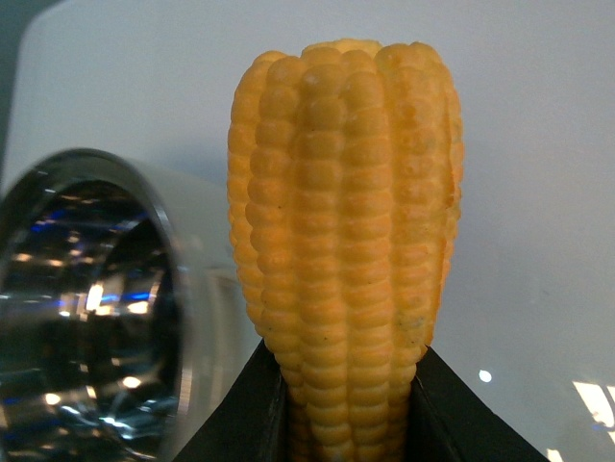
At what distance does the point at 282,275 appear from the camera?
69mm

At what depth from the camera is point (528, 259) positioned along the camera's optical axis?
25.6 cm

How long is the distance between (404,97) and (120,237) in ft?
1.022

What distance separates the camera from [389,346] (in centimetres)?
6.9

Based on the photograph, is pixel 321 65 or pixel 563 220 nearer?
pixel 321 65

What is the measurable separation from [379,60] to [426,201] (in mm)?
27

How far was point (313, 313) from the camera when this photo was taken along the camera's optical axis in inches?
2.66

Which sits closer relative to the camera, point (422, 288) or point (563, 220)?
point (422, 288)

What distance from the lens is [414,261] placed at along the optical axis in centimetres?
6.8

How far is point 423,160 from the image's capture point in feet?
0.215

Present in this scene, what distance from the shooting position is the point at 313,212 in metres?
0.066

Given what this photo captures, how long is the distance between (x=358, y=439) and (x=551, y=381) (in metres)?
0.223

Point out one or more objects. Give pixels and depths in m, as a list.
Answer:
- corn (348, 221): 0.065 m

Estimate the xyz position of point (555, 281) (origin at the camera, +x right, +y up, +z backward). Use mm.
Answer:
(161, -30, -246)

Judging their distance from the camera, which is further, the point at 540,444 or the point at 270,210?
the point at 540,444

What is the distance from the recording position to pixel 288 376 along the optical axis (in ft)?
0.231

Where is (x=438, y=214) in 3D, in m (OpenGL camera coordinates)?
(0.023, 0.004, -0.068)

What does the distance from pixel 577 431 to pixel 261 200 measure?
0.262 metres
